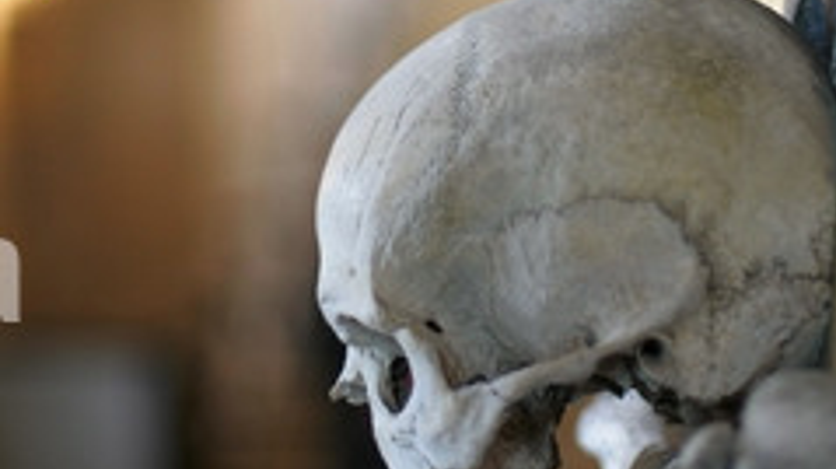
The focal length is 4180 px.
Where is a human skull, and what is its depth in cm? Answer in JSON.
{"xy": [571, 232], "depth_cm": 135.2}
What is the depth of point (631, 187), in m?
1.353
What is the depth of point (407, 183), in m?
1.378
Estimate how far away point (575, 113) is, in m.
1.367
